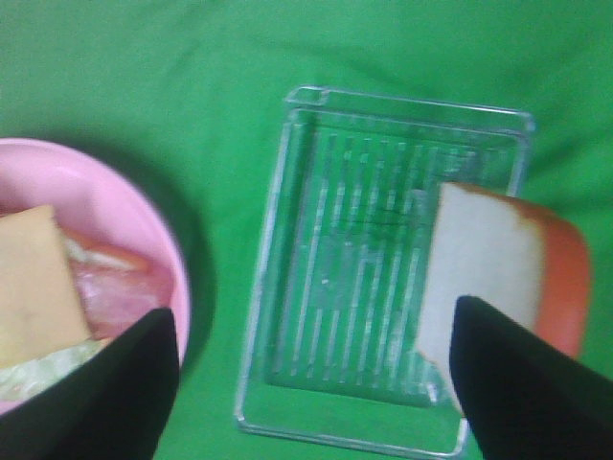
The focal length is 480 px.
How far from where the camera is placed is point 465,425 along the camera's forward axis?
1.046ft

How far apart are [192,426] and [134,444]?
0.26 m

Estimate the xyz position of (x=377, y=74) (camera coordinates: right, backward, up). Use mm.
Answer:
(45, -301, 87)

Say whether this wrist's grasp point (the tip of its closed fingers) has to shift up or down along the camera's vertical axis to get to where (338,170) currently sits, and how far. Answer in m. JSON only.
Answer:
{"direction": "up", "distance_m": 0.059}

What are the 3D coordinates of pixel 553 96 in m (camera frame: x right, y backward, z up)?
(0.151, -0.296, 0.072)

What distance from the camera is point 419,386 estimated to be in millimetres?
318

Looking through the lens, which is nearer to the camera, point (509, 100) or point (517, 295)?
point (517, 295)

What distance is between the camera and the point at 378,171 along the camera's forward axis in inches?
12.12

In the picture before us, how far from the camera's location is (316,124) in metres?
0.31

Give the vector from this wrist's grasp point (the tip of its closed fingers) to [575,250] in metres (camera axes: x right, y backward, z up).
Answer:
(0.098, -0.057, 0.018)

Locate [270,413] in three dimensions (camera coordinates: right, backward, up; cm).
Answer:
(-2.4, -32.5, -13.5)

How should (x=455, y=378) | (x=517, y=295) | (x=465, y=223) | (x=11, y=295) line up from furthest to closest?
(x=11, y=295), (x=465, y=223), (x=517, y=295), (x=455, y=378)

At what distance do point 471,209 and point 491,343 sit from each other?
158 millimetres

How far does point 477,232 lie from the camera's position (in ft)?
0.77

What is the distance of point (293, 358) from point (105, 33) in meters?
0.24

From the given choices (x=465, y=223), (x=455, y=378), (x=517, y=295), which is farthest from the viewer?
(x=465, y=223)

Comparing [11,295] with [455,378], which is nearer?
[455,378]

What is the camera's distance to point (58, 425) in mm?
70

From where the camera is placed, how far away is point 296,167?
31.0 centimetres

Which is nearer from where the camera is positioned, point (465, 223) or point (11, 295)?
point (465, 223)

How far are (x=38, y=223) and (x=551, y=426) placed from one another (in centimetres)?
29.5

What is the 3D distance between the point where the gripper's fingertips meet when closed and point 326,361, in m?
0.21

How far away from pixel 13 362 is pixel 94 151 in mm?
141

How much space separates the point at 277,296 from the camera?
0.32 meters

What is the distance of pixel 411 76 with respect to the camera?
30.0 centimetres

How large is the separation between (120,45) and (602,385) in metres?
0.31

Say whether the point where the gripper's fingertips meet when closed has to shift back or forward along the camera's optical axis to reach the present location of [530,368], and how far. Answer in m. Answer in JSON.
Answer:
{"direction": "back", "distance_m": 0.036}
